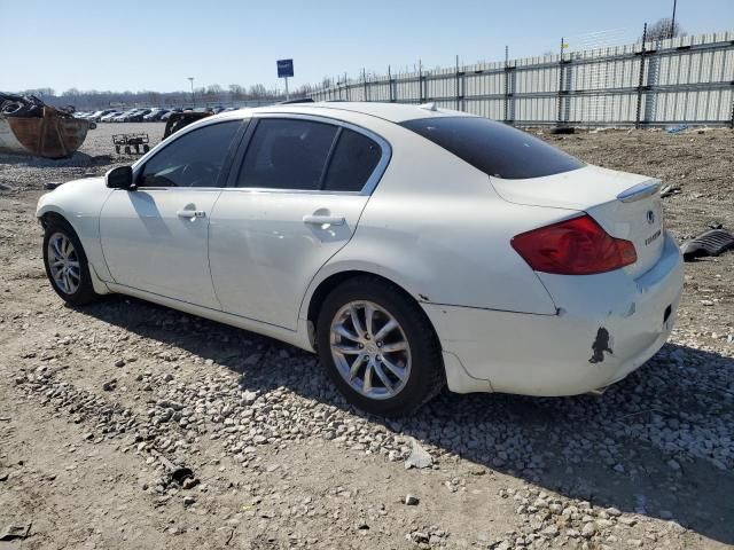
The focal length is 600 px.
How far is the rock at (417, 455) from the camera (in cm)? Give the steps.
Edges: (413, 438), (413, 468)
True size ≈ 14.6 cm
Size in pixels = 468 − 438 = 30 px
Distance from the camera = focal length × true size / size in pixels = 600 × 14.6 / 30 = 292.0 cm
